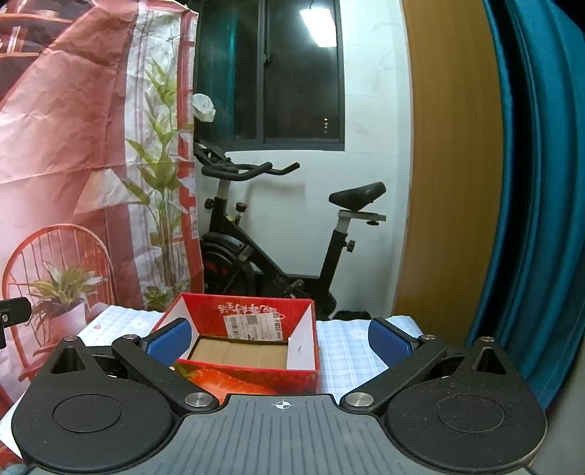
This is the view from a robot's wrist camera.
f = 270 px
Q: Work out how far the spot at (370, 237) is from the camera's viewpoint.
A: 138.2 centimetres
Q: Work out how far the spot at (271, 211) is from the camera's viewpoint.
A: 150.1 centimetres
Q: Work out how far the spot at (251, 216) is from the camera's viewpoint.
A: 154.7 centimetres
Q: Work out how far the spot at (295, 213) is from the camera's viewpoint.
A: 146.4 centimetres
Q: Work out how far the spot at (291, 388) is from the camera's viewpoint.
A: 39.1 centimetres
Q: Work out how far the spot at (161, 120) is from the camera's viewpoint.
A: 88.1 centimetres
